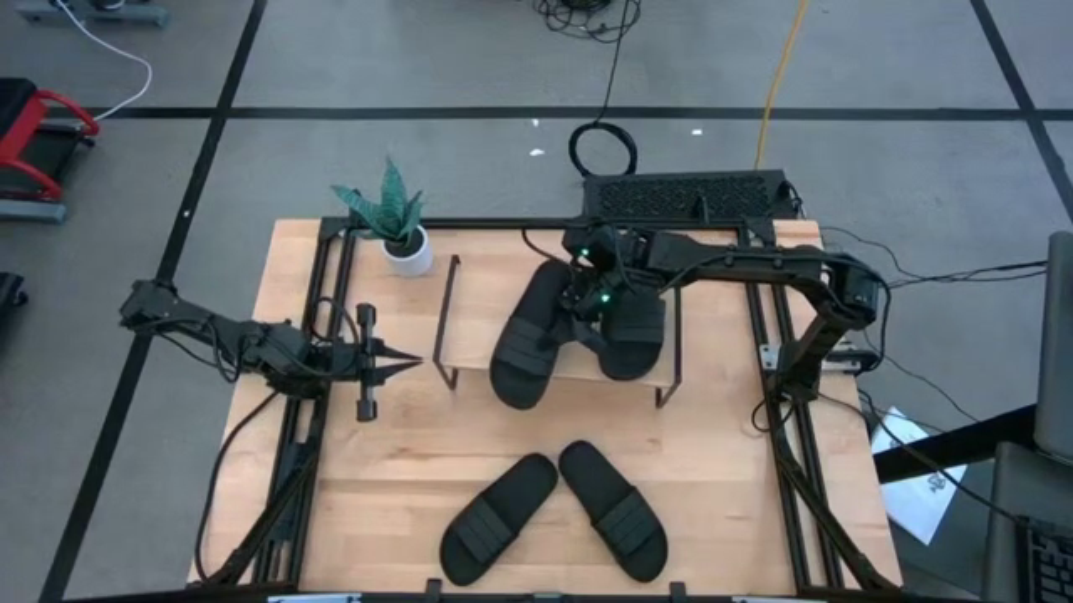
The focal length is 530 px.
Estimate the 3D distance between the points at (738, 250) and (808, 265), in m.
0.09
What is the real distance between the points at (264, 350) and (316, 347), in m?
0.09
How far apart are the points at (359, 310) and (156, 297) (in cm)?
32.0
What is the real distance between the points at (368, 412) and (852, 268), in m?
0.70
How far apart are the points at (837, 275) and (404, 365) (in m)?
0.63
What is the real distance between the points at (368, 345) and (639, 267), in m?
0.43
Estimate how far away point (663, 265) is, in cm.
72.3
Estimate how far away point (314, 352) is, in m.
0.81
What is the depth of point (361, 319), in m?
0.81
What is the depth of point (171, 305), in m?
0.82
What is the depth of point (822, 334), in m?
0.77
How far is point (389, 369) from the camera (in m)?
0.82
